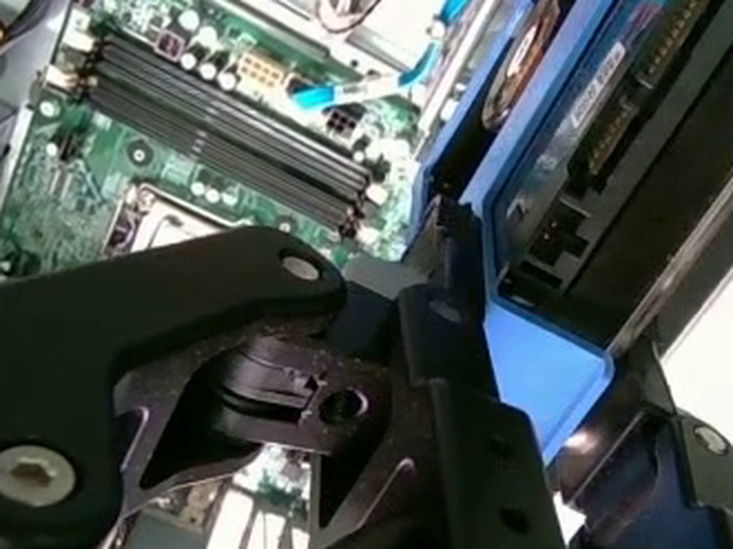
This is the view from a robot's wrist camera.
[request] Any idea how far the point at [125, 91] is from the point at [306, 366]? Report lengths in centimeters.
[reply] 33.9
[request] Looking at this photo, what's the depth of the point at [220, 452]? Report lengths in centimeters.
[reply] 11.1
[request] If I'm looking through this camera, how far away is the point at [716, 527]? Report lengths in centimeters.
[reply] 9.4
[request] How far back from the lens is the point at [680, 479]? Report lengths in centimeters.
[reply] 10.9
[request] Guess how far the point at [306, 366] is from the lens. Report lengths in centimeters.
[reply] 10.9
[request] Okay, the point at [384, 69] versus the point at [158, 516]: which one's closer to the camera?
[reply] point at [384, 69]
